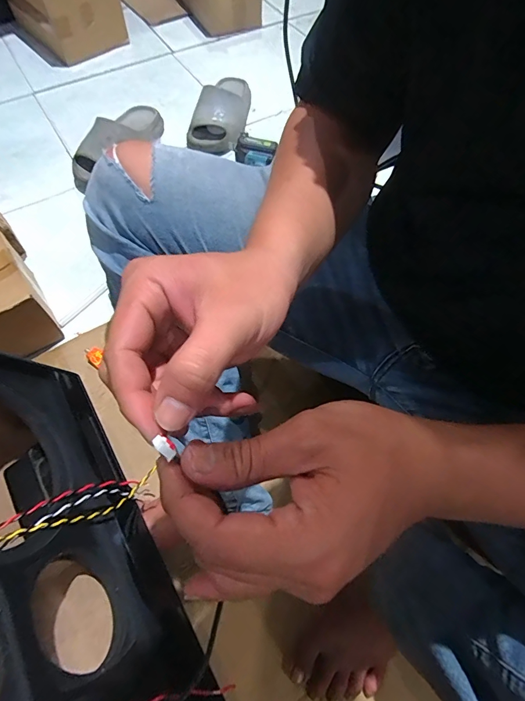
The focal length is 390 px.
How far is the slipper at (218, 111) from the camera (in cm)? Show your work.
Opposite edges: (231, 78), (210, 153)
Physical span across the view ≈ 19.4 cm
Span in pixels = √((231 − 210)² + (153 − 78)²) = 78 px
Depth = focal length × physical span ÷ span in pixels = 390 × 19.4 ÷ 78 = 97.0 cm
